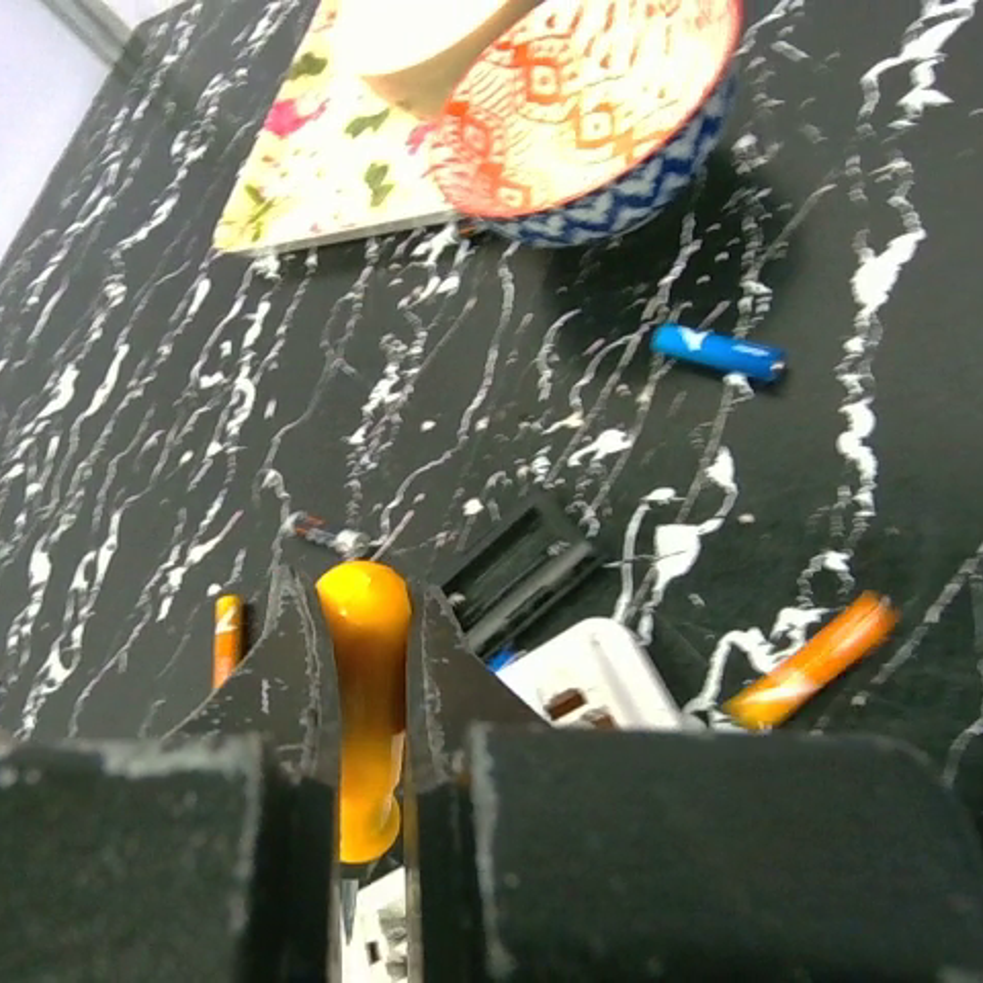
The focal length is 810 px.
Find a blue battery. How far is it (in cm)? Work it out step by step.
Position in the image: (721, 353)
Edges: (652, 335), (783, 368)
Apparent size = √((783 − 652)² + (368 − 335)²) = 135 px
True size ≈ 4.5 cm
Depth = focal length × true size / apparent size = 810 × 4.5 / 135 = 27.0 cm
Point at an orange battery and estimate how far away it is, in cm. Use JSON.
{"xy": [863, 625], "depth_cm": 20.2}
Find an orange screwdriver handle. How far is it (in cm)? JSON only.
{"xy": [361, 594], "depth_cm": 12.3}
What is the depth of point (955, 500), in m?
0.213
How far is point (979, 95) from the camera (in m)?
0.256
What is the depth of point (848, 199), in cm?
26.8
